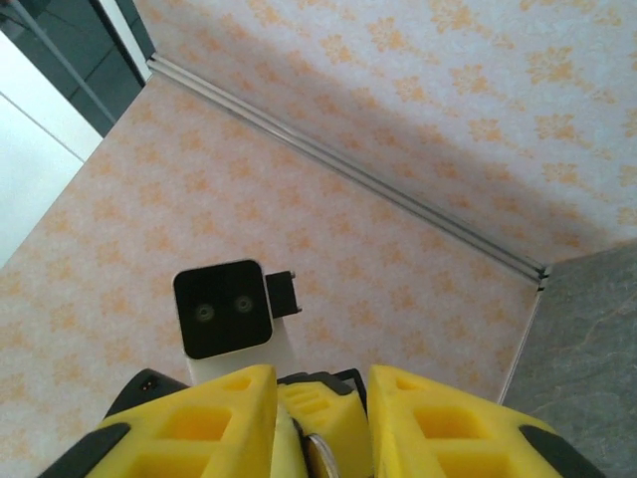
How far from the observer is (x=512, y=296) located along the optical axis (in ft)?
2.687

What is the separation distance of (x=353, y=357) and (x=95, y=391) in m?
0.478

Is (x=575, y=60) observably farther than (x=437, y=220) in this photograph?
No

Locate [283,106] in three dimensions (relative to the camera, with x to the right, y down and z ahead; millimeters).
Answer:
(-78, -257, 769)

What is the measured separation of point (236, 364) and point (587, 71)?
0.449m

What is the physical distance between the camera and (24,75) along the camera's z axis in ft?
5.843

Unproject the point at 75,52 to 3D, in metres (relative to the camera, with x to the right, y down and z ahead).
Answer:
(-1.526, -1.131, 2.376)

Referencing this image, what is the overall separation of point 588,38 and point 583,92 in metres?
0.068

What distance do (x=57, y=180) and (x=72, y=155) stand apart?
0.542 ft

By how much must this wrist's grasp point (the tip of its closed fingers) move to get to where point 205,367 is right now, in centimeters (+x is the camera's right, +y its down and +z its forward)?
(-5.5, 2.7, 8.8)

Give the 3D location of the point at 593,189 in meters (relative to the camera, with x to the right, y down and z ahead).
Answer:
(0.385, -0.065, 0.546)

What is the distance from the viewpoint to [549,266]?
0.759 meters

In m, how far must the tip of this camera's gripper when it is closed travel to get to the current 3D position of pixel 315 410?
0.027

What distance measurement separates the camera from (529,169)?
1.896 ft

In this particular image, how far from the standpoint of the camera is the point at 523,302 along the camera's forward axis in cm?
81.9

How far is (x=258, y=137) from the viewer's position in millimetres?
837

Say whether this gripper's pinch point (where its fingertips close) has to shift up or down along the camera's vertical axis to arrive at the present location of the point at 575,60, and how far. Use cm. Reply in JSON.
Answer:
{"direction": "up", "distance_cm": 21.7}

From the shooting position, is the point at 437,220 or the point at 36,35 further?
the point at 36,35

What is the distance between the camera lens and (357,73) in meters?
0.580

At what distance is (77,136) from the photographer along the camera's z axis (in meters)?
2.213

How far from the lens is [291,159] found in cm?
83.4

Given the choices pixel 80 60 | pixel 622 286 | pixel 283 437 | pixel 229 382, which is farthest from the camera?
pixel 80 60

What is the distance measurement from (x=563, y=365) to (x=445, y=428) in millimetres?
633

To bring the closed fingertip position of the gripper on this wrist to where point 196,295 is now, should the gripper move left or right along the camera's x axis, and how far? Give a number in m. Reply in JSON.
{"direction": "left", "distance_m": 0.058}

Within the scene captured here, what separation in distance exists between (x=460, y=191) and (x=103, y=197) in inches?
27.58

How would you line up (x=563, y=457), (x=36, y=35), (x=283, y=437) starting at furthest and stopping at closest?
(x=36, y=35), (x=283, y=437), (x=563, y=457)

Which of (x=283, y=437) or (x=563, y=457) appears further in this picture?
(x=283, y=437)
